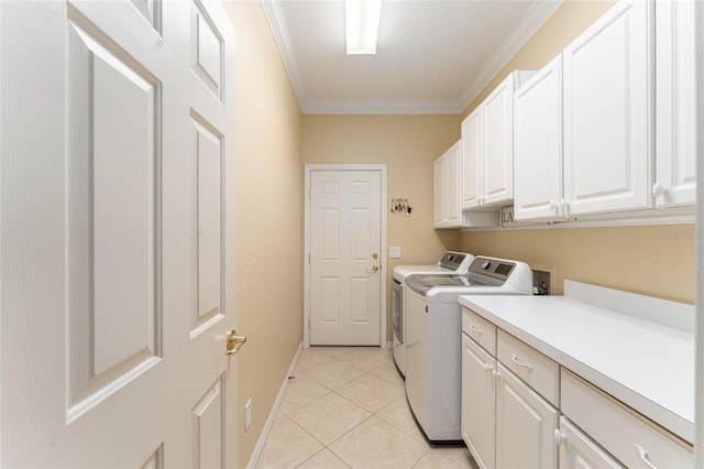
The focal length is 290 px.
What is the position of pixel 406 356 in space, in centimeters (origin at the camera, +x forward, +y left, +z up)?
(228, -42, -94)

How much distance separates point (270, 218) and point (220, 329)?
111cm

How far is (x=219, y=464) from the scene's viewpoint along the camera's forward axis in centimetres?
86

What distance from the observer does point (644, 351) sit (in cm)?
90

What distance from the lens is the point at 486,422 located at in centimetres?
138

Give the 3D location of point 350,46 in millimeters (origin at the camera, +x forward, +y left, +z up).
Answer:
(2211, 12, 1413)

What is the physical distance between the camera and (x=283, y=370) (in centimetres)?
231

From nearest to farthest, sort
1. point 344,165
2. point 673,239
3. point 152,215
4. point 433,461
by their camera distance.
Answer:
point 152,215 < point 673,239 < point 433,461 < point 344,165

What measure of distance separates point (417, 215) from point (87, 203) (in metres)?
3.12

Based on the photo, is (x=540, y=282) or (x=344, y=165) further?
(x=344, y=165)

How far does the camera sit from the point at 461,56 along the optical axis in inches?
97.7

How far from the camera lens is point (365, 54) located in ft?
7.69

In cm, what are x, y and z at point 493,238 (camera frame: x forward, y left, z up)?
(260, -125, -3)

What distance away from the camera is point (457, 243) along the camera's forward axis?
334 cm

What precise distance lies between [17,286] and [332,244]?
3.01 m

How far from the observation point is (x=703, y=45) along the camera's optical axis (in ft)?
1.04

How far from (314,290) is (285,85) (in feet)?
6.79

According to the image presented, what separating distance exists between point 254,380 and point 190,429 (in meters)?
0.97

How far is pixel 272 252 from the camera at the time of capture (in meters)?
1.95

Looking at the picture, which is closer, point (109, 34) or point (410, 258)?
point (109, 34)

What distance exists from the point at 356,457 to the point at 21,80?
2004 mm

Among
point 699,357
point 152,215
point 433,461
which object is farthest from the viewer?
point 433,461

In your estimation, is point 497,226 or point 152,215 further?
point 497,226
